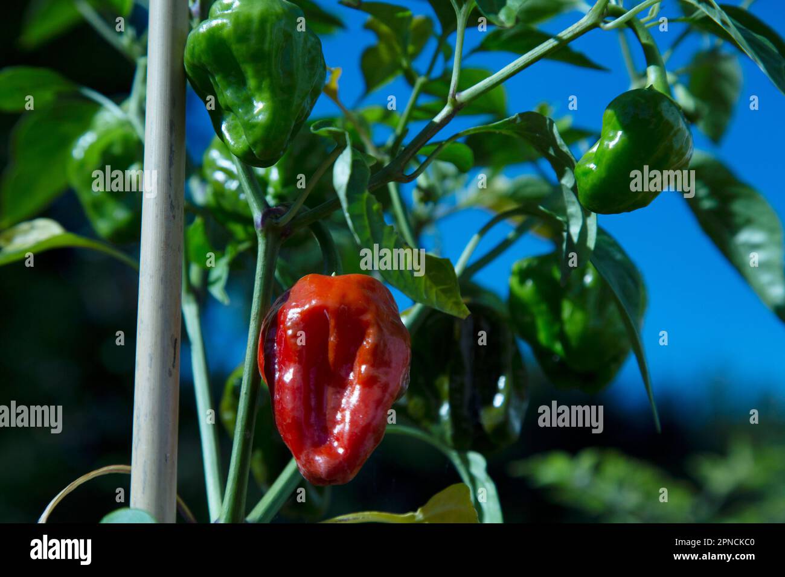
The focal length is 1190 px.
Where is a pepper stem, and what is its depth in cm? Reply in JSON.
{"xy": [251, 380], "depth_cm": 28.3}
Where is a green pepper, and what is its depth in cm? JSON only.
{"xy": [468, 376], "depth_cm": 41.0}
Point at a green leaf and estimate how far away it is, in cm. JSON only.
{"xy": [625, 297], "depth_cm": 32.6}
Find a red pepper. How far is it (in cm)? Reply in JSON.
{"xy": [334, 370], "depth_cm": 30.1}
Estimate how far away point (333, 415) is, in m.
0.294
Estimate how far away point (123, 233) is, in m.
0.433
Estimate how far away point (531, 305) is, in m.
0.410
